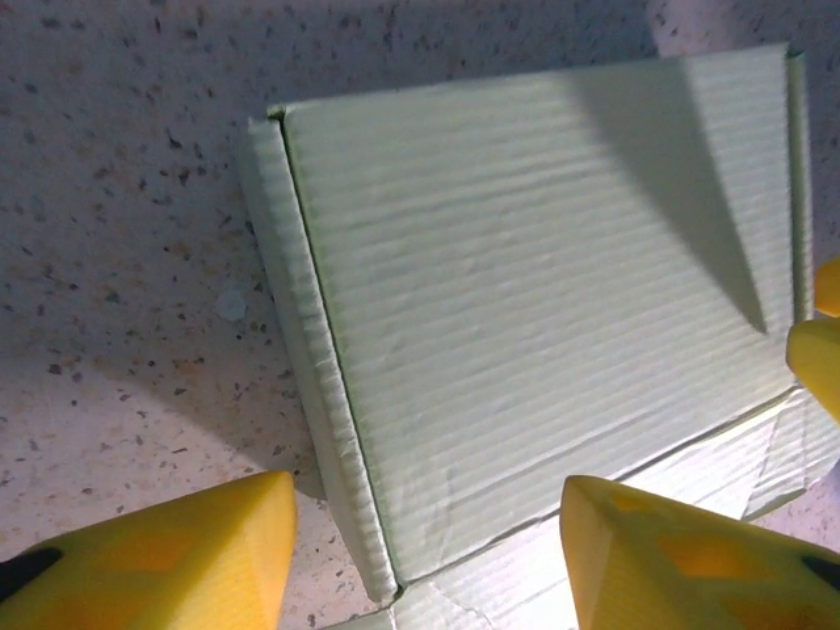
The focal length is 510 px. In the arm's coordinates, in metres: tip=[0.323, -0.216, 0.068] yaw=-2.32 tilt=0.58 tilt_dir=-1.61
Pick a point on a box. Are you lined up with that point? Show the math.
Box: pixel (525, 289)
Where the gripper would land: (398, 474)
Offset right in the image ≈ 0.030 m
Offset up in the image ≈ 0.037 m
Image right, in the arm's axes = (cos(yaw), sin(yaw)) = (cos(-2.32), sin(-2.32)) = (-0.681, -0.732)
Image up, in the arm's axes = (-sin(yaw), cos(yaw)) = (0.732, -0.681)
Move = offset right × image right + offset up × image up = 0.030 × (-0.681, -0.732) + 0.037 × (0.732, -0.681) = (0.007, -0.047) m
Target = tip + move = (0.323, -0.216) + (0.007, -0.047) = (0.330, -0.263) m
Distance to move = √(0.007² + (-0.047)²) = 0.048 m
Lined up (within 0.02 m)? 0.048 ≥ 0.02, so no
